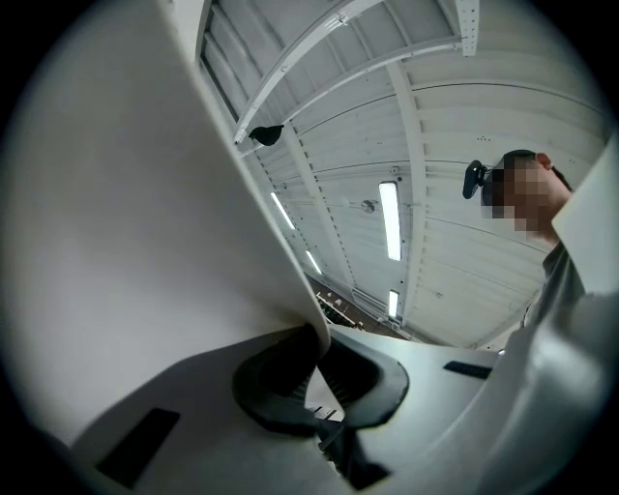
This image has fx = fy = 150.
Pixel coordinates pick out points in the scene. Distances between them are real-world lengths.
Q1. How far would I have to move to get from the point at (347, 273) to the point at (342, 252) in a straight line? Round it. Tell me briefly.
A1. About 0.6m apart.

Q2. Taking depth into account, what's the distance between the point at (415, 148) and the point at (340, 198)? Round it. Tell me briefly.
A2. I'd say 1.3m.

Q3. Please report the distance between the lens and the point at (342, 252). Round it. Tell me briefly.
A3. The depth is 3.0m.

Q4. Using depth, how far is the point at (392, 236) from the point at (370, 133)? Round it. Tell me briefly.
A4. Roughly 1.3m.

Q5. farther from camera: the point at (415, 148) or the point at (370, 133)? Tell me briefly.
A5. Farther: the point at (370, 133)

Q6. how far away is the point at (340, 198) from the camera in this shot
Round it. Tell me briefly.
A6. The depth is 2.2m.

